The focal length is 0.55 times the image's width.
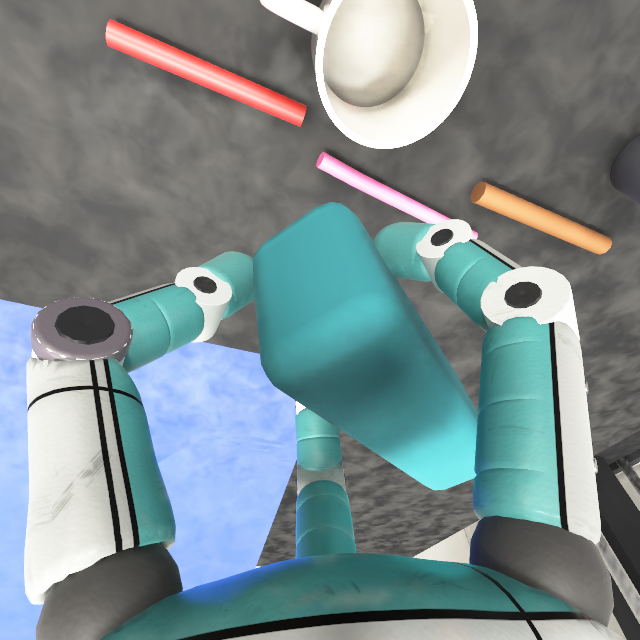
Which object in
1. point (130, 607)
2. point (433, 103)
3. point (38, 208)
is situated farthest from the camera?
point (38, 208)

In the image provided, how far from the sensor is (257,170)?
0.322 m

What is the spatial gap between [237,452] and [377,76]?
0.490 m

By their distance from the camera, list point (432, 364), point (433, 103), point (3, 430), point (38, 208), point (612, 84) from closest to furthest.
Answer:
point (432, 364), point (433, 103), point (612, 84), point (38, 208), point (3, 430)

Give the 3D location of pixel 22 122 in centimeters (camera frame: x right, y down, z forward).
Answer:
(-23.4, -15.5, 28.4)

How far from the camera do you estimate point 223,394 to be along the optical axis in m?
0.494

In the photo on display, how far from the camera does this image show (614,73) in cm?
29.0

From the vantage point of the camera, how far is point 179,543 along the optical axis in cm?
57.2

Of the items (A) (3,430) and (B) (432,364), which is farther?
(A) (3,430)

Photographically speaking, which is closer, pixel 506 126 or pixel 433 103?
pixel 433 103

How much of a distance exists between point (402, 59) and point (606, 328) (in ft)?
1.490

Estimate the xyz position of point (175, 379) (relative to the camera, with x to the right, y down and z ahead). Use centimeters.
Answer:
(-18.9, 7.8, 47.2)

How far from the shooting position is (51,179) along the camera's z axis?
1.032 feet

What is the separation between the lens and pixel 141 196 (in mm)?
330

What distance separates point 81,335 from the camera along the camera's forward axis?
0.201 ft

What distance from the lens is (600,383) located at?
58.9cm

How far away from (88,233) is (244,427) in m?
0.315

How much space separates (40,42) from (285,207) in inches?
8.13

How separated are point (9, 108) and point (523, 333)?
0.385 metres

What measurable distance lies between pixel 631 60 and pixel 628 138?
6.6cm

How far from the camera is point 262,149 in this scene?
310 millimetres

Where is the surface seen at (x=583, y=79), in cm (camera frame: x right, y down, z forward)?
(21.2, -19.4, 29.1)

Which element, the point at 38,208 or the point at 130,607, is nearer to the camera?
the point at 130,607
